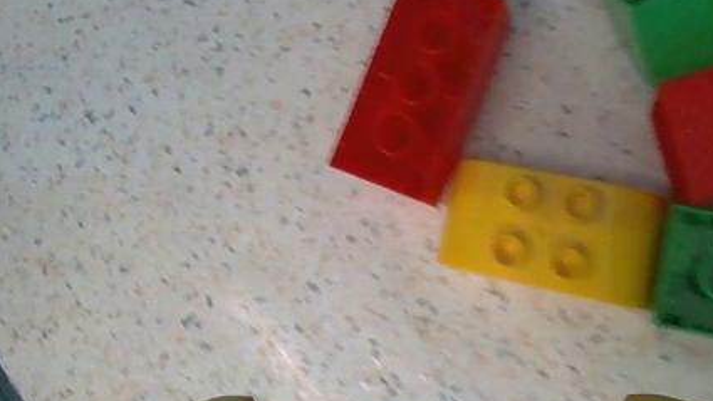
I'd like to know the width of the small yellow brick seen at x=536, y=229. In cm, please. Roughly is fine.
3
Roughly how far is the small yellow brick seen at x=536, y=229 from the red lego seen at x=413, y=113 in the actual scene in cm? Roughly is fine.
5
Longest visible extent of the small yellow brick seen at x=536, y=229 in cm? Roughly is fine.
6
